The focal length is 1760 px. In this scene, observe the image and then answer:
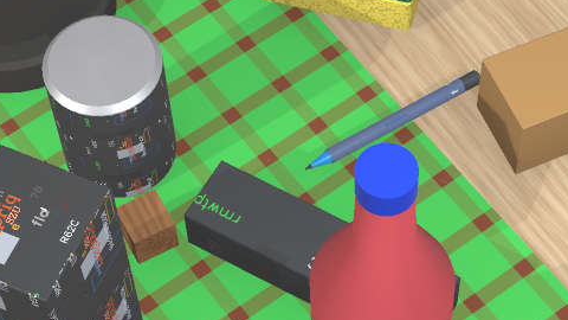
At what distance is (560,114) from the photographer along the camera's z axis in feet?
3.656

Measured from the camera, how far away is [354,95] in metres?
1.193

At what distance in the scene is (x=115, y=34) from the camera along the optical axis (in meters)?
1.090

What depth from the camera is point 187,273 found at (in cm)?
112.8

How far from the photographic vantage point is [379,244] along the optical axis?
846mm

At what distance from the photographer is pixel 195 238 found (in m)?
1.127

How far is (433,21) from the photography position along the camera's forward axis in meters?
1.224

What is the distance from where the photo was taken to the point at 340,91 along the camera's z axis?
1194 mm
